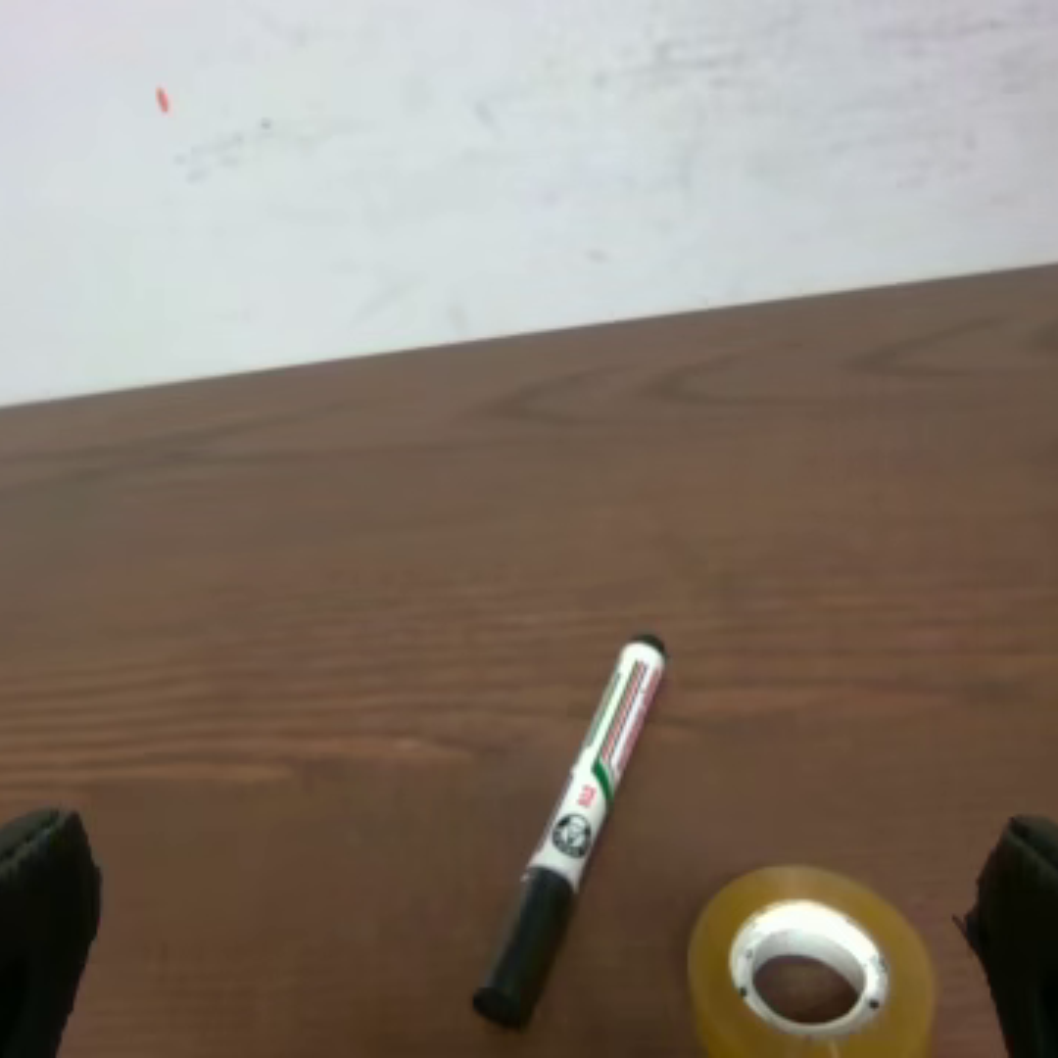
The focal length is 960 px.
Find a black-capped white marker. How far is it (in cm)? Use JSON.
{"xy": [556, 868], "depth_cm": 26.0}
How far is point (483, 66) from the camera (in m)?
0.519
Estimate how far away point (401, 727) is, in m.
0.334
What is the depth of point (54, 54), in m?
0.518
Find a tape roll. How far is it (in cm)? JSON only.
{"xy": [792, 912], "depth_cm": 23.2}
